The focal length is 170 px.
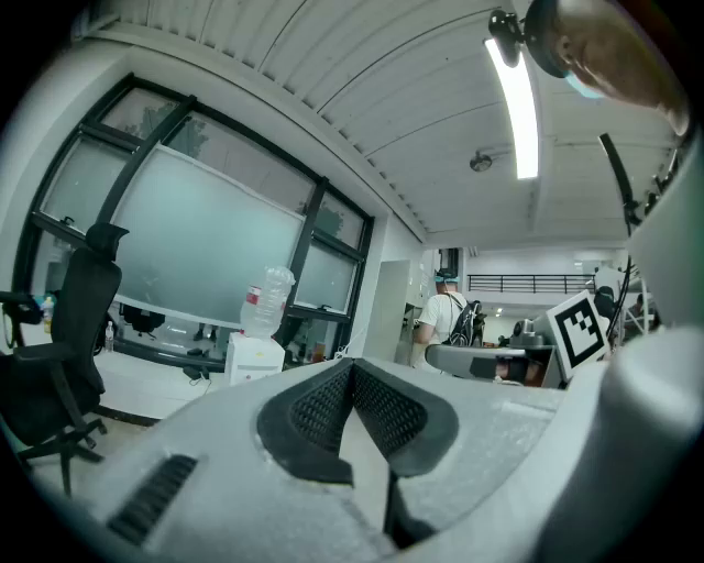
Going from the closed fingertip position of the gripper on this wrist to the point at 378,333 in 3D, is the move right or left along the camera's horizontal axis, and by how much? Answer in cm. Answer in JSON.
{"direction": "right", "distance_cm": 29.0}

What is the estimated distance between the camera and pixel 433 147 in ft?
4.660

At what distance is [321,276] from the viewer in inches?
76.53

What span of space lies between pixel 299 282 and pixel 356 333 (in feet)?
3.139

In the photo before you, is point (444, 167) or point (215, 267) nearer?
point (215, 267)

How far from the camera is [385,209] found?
2.296 meters

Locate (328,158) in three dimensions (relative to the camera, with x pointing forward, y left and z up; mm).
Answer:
(1589, 270, 1295)

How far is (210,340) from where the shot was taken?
1197 millimetres

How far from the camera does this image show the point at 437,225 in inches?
111.75

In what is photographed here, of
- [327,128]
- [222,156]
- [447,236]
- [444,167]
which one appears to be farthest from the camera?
[447,236]

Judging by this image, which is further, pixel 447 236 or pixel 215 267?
pixel 447 236

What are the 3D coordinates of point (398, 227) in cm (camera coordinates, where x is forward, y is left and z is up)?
(254.2, -73.0, 79.7)

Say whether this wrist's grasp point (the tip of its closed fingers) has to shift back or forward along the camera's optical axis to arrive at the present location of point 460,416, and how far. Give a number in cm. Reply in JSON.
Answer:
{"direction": "back", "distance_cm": 6.6}

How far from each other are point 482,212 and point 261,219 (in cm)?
297.9

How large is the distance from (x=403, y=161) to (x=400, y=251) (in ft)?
4.289

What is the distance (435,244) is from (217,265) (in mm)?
3361

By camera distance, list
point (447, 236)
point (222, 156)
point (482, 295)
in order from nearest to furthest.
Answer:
point (222, 156) < point (447, 236) < point (482, 295)

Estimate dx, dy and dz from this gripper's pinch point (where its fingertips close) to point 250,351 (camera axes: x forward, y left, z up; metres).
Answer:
(0.690, 0.583, -0.365)

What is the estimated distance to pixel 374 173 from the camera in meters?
1.971

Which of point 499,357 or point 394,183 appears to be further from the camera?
point 394,183

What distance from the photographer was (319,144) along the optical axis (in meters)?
1.459

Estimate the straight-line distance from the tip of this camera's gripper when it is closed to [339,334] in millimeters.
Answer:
2207

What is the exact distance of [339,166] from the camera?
1.673 meters

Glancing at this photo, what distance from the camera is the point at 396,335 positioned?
1695 mm

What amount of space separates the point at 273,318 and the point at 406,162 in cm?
214.2

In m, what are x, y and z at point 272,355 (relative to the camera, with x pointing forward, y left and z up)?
(0.886, 0.484, -0.475)

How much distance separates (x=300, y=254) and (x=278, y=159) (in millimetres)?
1114
